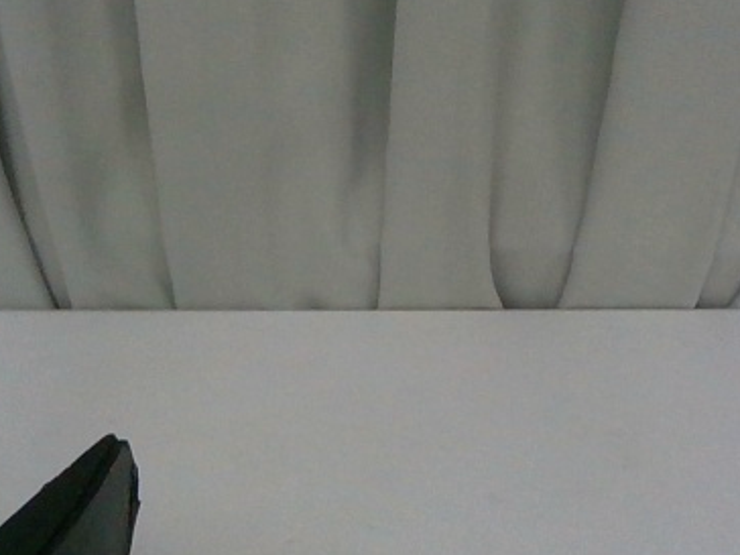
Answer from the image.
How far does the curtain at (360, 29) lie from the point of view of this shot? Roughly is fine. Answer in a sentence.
By my estimate, the curtain at (360, 29) is 18 inches from the camera.
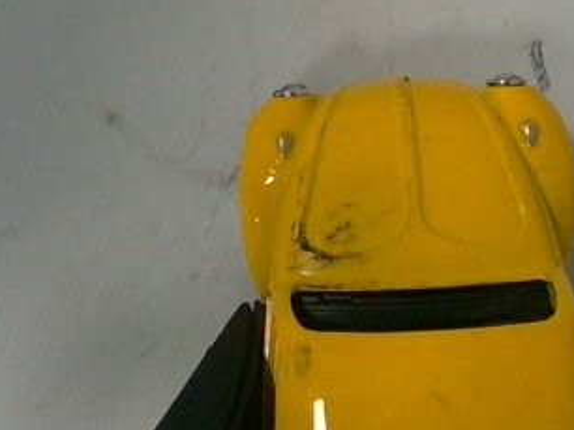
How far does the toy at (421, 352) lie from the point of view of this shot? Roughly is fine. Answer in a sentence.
By my estimate, the toy at (421, 352) is 3 inches from the camera.
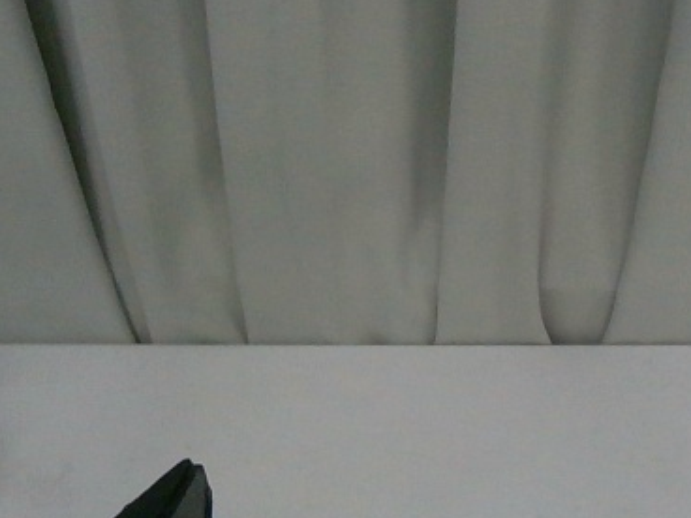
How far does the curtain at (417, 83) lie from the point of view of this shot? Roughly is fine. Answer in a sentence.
By my estimate, the curtain at (417, 83) is 18 inches from the camera.
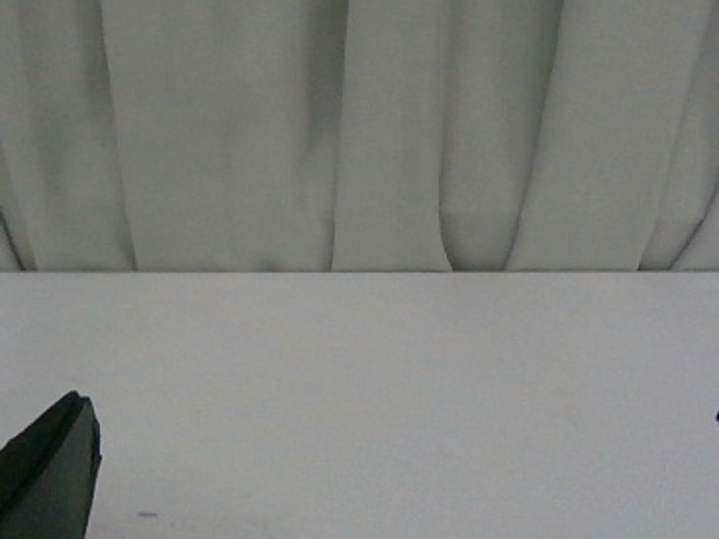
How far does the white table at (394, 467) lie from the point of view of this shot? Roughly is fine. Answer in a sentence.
By my estimate, the white table at (394, 467) is 17 inches from the camera.
